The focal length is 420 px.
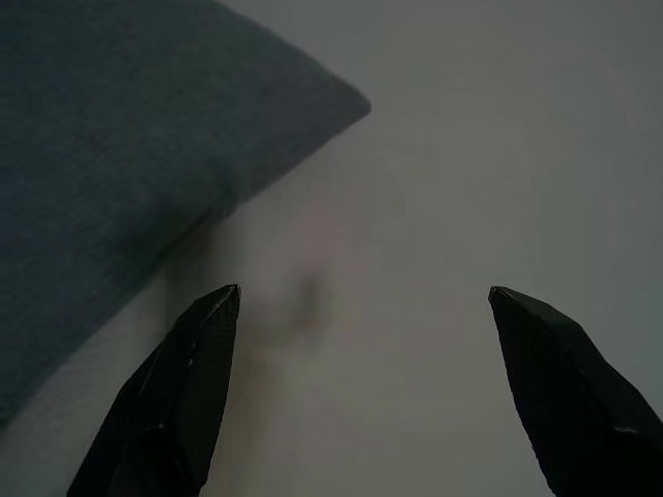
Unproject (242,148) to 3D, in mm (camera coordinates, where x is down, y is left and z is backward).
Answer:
(-45, 41, -198)

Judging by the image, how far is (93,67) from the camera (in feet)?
0.59

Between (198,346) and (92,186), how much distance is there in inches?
4.43

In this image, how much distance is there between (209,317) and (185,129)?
12.2cm

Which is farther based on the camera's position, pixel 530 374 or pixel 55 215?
pixel 55 215

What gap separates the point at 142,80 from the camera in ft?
0.60

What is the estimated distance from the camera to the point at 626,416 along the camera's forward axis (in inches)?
2.55

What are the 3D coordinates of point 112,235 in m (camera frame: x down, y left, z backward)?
(-0.003, 0.083, -0.160)

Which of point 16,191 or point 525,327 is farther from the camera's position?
point 16,191

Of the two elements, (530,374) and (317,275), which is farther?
(317,275)

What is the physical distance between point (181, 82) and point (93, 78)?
0.04 metres

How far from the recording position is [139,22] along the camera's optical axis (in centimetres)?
19.5

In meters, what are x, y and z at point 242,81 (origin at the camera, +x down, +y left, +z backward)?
(-0.079, 0.042, -0.204)

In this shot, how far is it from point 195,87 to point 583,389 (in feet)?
0.61

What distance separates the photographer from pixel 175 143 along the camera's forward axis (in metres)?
0.18

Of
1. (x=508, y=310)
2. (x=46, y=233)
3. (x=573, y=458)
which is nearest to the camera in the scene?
(x=573, y=458)

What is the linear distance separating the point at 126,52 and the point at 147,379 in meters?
0.17

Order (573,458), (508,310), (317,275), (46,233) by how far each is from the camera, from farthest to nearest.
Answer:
(317,275) → (46,233) → (508,310) → (573,458)

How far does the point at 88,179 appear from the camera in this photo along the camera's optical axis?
162 mm

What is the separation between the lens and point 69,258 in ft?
0.50

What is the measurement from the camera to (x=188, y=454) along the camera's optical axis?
7.1cm

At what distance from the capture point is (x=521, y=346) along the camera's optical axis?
3.66 inches

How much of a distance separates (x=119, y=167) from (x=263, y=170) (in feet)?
0.22
